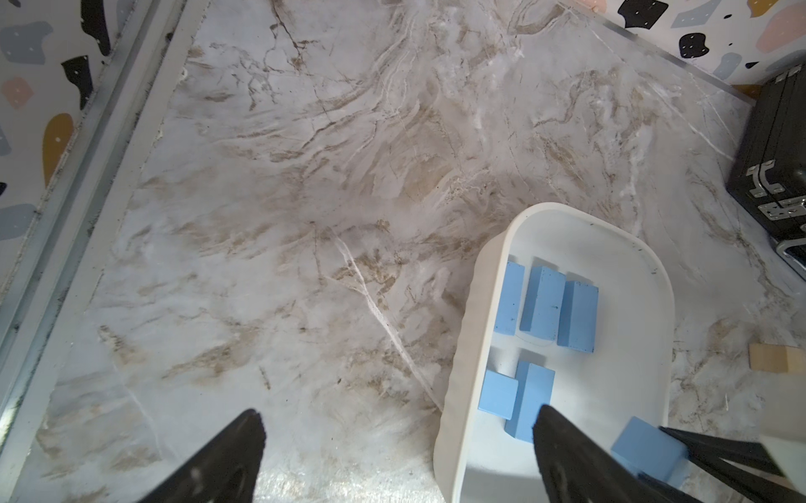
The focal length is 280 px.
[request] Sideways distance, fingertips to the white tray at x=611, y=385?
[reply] right: 19.2cm
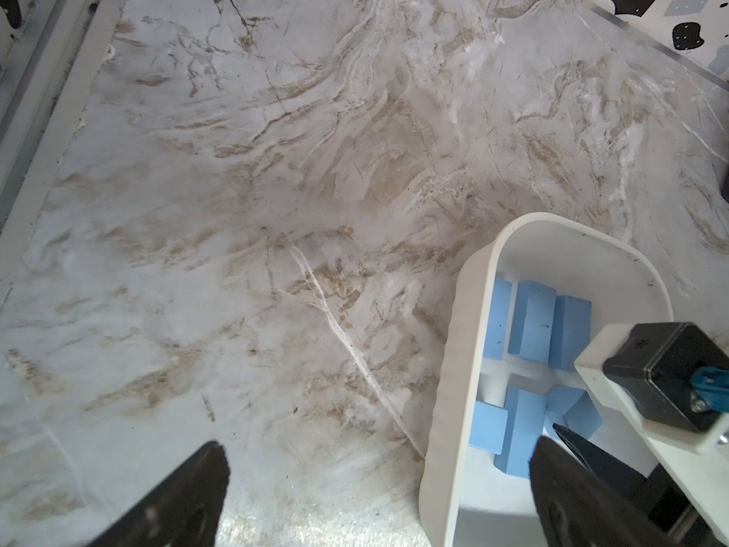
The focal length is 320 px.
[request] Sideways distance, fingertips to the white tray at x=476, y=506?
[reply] right: 7.5cm
